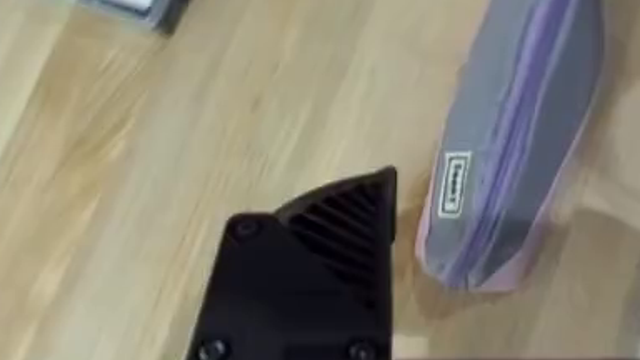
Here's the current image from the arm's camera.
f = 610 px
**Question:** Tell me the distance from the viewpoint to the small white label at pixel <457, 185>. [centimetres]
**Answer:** Around 32.3 centimetres.

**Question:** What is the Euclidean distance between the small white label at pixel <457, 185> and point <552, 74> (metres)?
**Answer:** The distance is about 0.079 metres.

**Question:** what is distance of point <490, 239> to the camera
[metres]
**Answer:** The camera is 0.317 metres from point <490, 239>.

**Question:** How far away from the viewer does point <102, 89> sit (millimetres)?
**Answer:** Its depth is about 483 millimetres.

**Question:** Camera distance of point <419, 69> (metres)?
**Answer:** I'd estimate 0.424 metres.

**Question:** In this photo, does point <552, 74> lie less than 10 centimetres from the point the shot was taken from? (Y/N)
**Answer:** N

